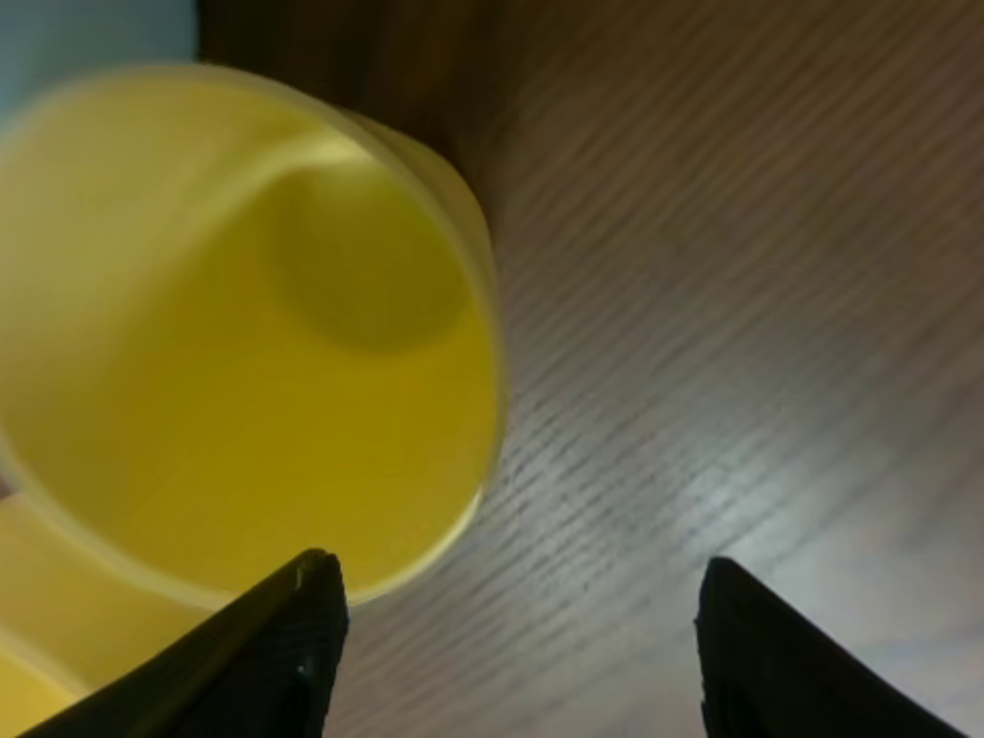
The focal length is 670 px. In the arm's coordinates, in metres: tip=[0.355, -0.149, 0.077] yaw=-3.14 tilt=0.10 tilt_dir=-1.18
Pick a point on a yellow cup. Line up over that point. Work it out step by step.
Yellow cup: at (220, 335)
Going straight down, the gripper lands at: (526, 391)
Error right in the image ≈ -0.065 m
Error up in the image ≈ 0.023 m
Image right, in the arm's axes = (cos(yaw), sin(yaw)) = (cos(-3.14), sin(-3.14)) = (-1.000, -0.002)
Image up, in the arm's axes = (-sin(yaw), cos(yaw)) = (0.002, -1.000)
Move = error right · image right + error up · image up = -0.065 · (-1.000, -0.002) + 0.023 · (0.002, -1.000) = (0.065, -0.023) m
Goal = tip + move = (0.355, -0.149) + (0.065, -0.023) = (0.420, -0.172) m
Length of the move = √(0.065² + (-0.023)²) = 0.069 m
Already lined up (within 0.02 m)? 0.069 ≥ 0.02, so no
